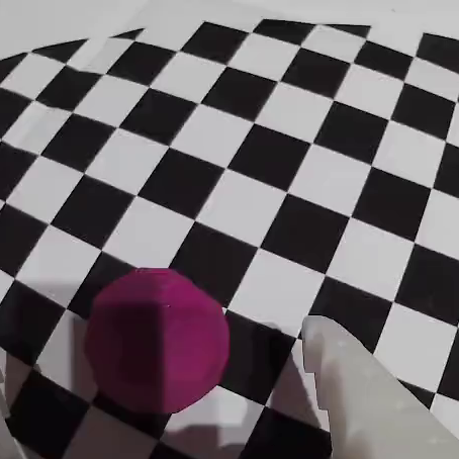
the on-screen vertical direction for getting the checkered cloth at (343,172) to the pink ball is down
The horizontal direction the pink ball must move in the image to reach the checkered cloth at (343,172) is right.
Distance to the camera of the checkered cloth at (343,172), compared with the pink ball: farther.
